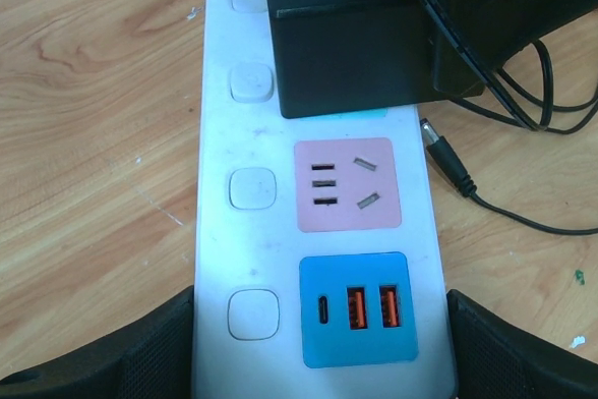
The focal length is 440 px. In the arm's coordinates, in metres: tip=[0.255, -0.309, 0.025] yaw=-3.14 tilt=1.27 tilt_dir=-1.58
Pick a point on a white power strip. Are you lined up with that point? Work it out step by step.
White power strip: at (322, 346)
Spot straight below the gripper: (330, 298)
Gap right in the picture ≈ -0.002 m
Gap up in the picture ≈ -0.018 m
Picture right, in the arm's axes = (cos(yaw), sin(yaw)) = (cos(-3.14), sin(-3.14)) = (-1.000, -0.002)
Picture up, in the arm's axes = (-sin(yaw), cos(yaw)) = (0.002, -1.000)
Move = gap right × picture right + gap up × picture up = -0.002 × (-1.000, -0.002) + (-0.018) × (0.002, -1.000) = (0.002, 0.018) m
Target = tip + move = (0.255, -0.309) + (0.002, 0.018) = (0.257, -0.291) m
Distance to move = √(0.002² + 0.018²) = 0.018 m
Lined up (within 0.02 m)? 0.018 < 0.02, so yes
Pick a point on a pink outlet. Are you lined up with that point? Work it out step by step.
Pink outlet: at (344, 168)
Spot straight below the gripper: (330, 298)
Gap right in the picture ≈ 0.004 m
Gap up in the picture ≈ 0.040 m
Picture right, in the arm's axes = (cos(yaw), sin(yaw)) = (cos(-3.14), sin(-3.14)) = (-1.000, -0.002)
Picture up, in the arm's axes = (-sin(yaw), cos(yaw)) = (0.002, -1.000)
Move = gap right × picture right + gap up × picture up = 0.004 × (-1.000, -0.002) + 0.040 × (0.002, -1.000) = (-0.004, -0.040) m
Target = tip + move = (0.255, -0.309) + (-0.004, -0.040) = (0.251, -0.349) m
Distance to move = √((-0.004)² + (-0.040)²) = 0.040 m
Lined up (within 0.02 m)? 0.040 ≥ 0.02, so no
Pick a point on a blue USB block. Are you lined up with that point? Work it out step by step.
Blue USB block: at (358, 330)
Spot straight below the gripper: (330, 298)
Gap right in the picture ≈ 0.008 m
Gap up in the picture ≈ -0.013 m
Picture right, in the arm's axes = (cos(yaw), sin(yaw)) = (cos(-3.14), sin(-3.14)) = (-1.000, -0.002)
Picture up, in the arm's axes = (-sin(yaw), cos(yaw)) = (0.002, -1.000)
Move = gap right × picture right + gap up × picture up = 0.008 × (-1.000, -0.002) + (-0.013) × (0.002, -1.000) = (-0.008, 0.013) m
Target = tip + move = (0.255, -0.309) + (-0.008, 0.013) = (0.247, -0.296) m
Distance to move = √((-0.008)² + 0.013²) = 0.015 m
Lined up (within 0.02 m)? 0.015 < 0.02, so yes
